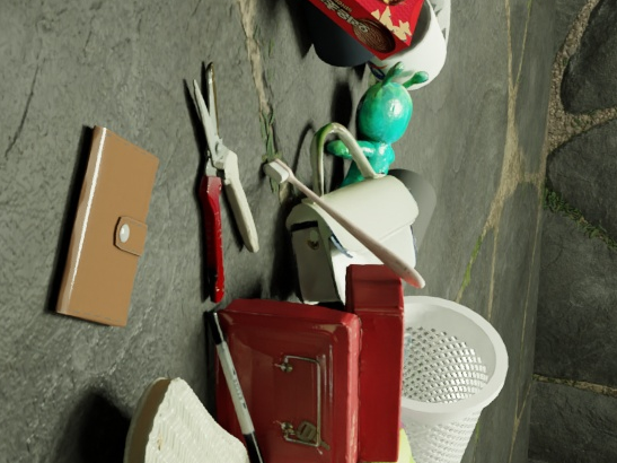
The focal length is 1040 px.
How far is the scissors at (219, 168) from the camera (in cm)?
84.0
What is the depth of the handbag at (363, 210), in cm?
104.8
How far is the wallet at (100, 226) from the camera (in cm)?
67.8
